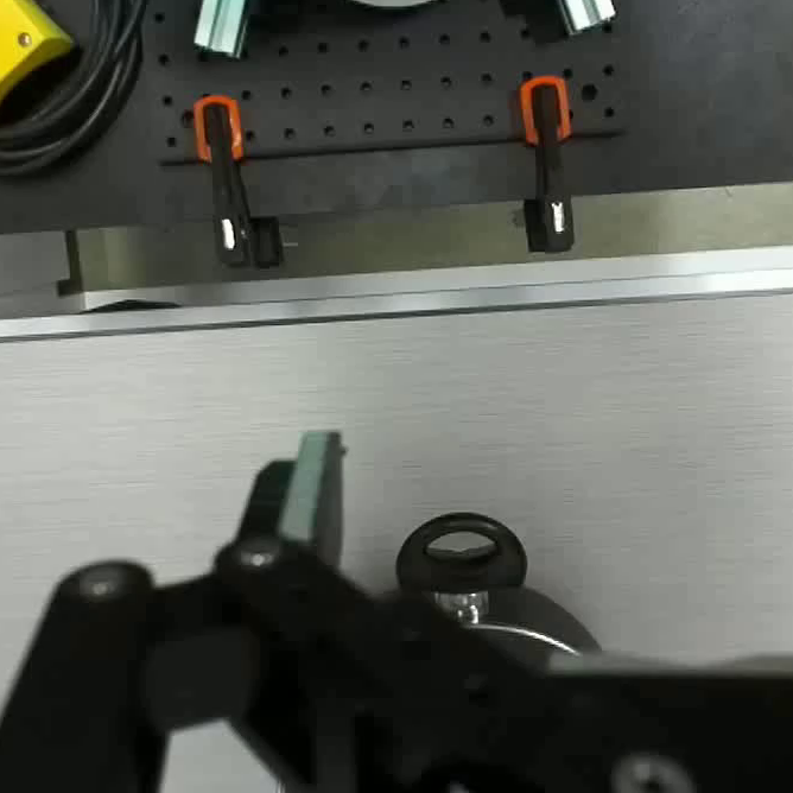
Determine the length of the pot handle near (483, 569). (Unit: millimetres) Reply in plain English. From one end to the other, the pot handle near (483, 569) is roughly 82 millimetres.
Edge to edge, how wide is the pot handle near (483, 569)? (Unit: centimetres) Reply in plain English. The physical width of the pot handle near (483, 569) comes out to 5.2 centimetres.
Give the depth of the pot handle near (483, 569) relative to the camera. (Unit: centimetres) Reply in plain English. In this image, the depth of the pot handle near (483, 569) is roughly 55.3 centimetres.
